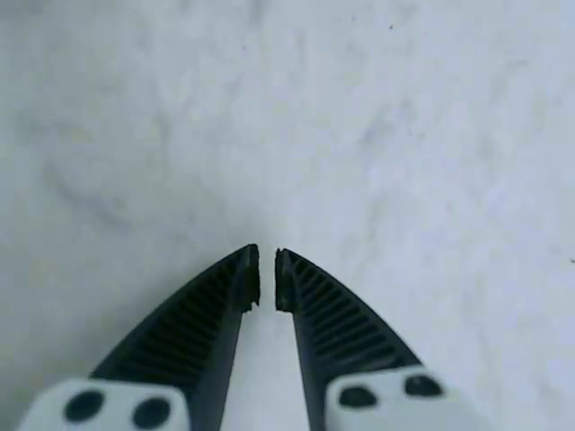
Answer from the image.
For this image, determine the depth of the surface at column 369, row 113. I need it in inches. 5.5 inches
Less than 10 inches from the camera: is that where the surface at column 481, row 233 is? yes
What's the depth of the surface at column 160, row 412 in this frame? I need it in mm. 74 millimetres
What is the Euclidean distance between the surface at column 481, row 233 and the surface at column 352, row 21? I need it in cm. 8.6 centimetres
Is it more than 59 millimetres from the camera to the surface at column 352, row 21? yes
